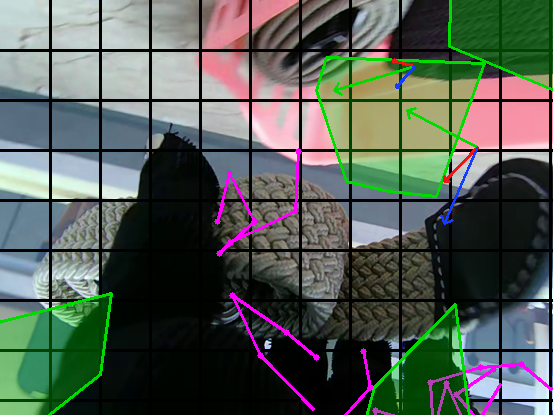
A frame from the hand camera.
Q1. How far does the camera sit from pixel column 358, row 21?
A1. approx. 17.0 cm

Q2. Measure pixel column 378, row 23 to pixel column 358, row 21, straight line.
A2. approx. 1.2 cm

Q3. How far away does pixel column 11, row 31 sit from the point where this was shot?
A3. approx. 32.9 cm

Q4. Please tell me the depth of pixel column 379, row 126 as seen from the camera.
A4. approx. 25.5 cm

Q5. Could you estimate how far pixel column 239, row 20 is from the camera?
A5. approx. 17.5 cm

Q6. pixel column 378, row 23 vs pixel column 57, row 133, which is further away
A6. pixel column 57, row 133

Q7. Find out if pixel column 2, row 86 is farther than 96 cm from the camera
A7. nope

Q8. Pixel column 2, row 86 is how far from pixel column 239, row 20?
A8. approx. 50.2 cm

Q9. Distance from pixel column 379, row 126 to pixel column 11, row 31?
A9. approx. 37.7 cm

